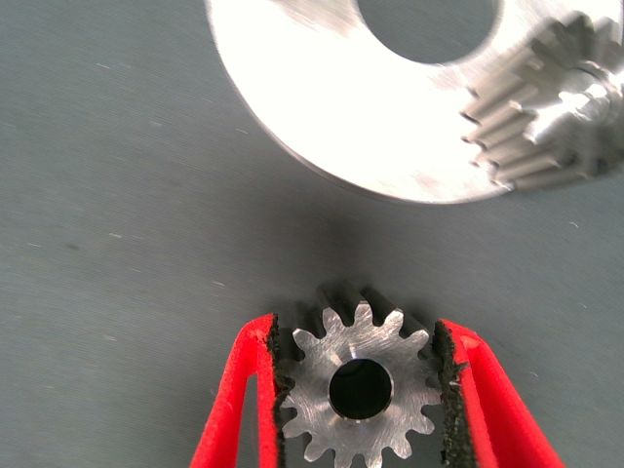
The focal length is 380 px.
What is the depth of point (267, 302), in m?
0.113
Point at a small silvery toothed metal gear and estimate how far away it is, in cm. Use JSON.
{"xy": [361, 392], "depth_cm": 9.1}
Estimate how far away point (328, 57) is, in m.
0.113
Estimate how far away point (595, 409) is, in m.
0.124
